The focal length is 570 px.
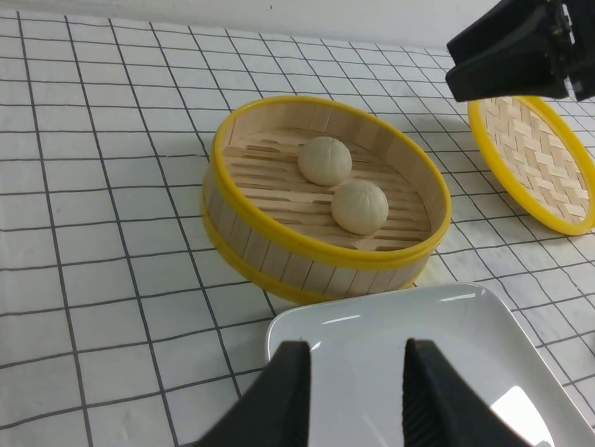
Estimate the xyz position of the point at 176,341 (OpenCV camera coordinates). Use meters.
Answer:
(-0.084, 0.083, 0.403)

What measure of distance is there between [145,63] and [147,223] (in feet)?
0.801

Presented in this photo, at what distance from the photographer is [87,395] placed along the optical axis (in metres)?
0.360

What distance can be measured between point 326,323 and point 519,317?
0.663 feet

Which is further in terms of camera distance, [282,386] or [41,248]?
[41,248]

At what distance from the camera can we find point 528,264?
22.61 inches

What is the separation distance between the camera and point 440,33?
35.80 inches

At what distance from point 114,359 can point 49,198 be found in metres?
0.155

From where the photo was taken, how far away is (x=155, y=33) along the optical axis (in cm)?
69.0

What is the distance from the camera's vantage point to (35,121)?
52.4cm

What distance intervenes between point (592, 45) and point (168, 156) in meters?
0.364

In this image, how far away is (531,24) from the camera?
14.29 inches

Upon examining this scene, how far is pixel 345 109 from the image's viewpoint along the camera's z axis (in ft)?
1.909

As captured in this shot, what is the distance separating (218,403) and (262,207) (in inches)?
6.78

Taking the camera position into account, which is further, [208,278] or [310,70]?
[310,70]

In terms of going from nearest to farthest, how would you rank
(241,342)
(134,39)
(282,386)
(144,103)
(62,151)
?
(282,386) < (241,342) < (62,151) < (144,103) < (134,39)

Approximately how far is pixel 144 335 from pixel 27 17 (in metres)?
0.425

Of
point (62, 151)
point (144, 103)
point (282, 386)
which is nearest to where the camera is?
point (282, 386)

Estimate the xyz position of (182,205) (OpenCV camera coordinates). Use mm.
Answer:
(-99, -15, 497)

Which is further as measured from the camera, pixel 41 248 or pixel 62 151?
pixel 62 151

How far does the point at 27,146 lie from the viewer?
0.498m

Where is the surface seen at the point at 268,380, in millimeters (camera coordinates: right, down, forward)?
(-5, 26, 96)

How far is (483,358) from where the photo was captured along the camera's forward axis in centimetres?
46.1
